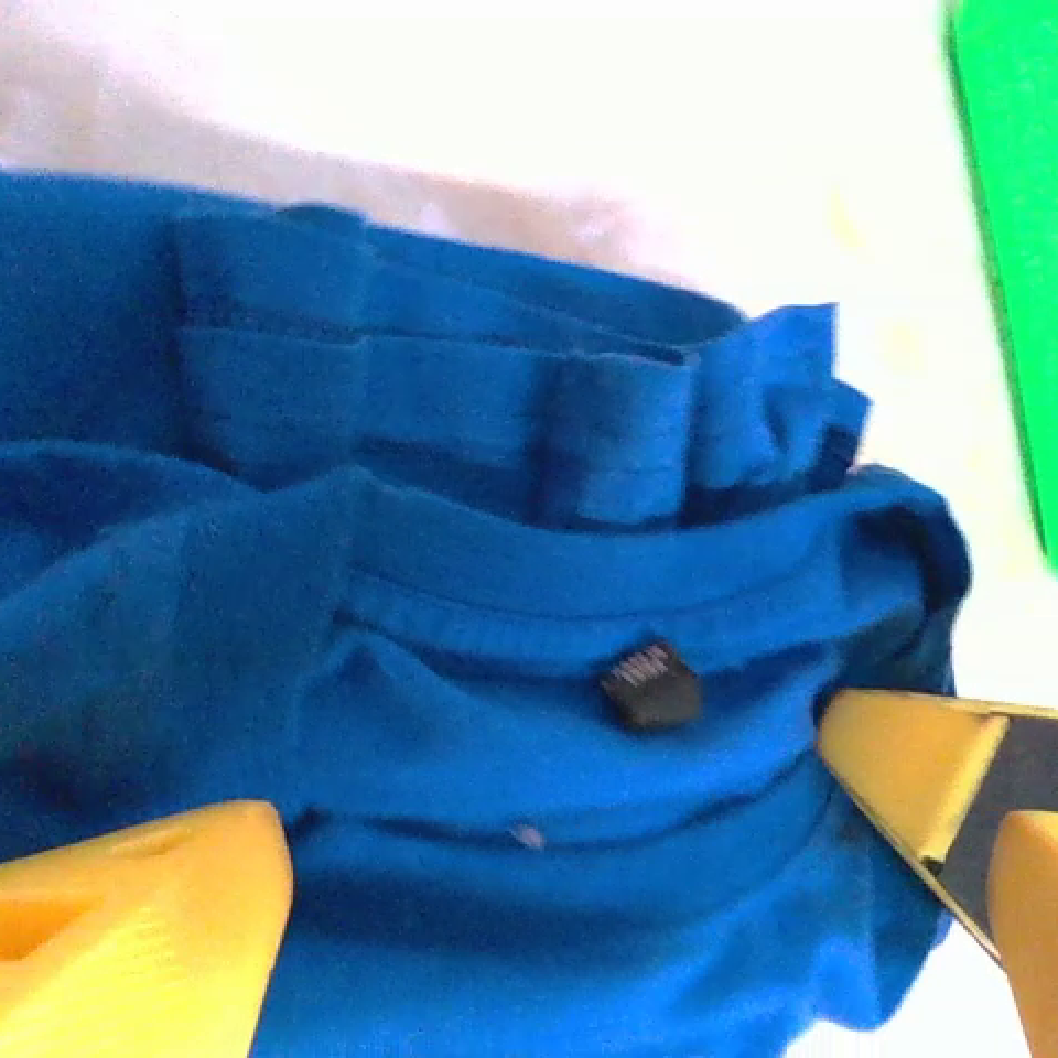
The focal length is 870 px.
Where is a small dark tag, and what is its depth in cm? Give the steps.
Pixel: (649, 686)
Endpoints: (628, 652), (677, 726)
Apparent size = √((677 − 628)² + (726 − 652)²) = 89 px
True size ≈ 1.5 cm
Distance = focal length × true size / apparent size = 870 × 1.5 / 89 = 14.7 cm
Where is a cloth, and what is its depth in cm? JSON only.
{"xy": [492, 662], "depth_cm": 12.8}
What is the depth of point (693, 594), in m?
0.155
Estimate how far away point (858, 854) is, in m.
0.190
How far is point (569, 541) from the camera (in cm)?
13.6
